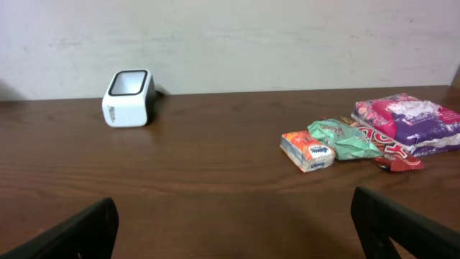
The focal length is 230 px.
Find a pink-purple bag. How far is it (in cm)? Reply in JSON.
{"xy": [406, 117], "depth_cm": 35.9}
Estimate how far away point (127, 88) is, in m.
0.481
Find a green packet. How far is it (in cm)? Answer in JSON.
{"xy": [341, 139], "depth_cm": 35.0}
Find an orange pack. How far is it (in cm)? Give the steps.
Location: (307, 150)
Endpoints: (282, 136), (327, 166)
Size in pixels = √((327 - 282)² + (166 - 136)²) = 54 px
Physical size ≈ 8.1 cm
Depth = focal length · physical size / size in pixels = 230 · 8.1 / 54 = 34.5 cm
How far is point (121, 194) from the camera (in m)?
0.325
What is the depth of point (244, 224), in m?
0.276
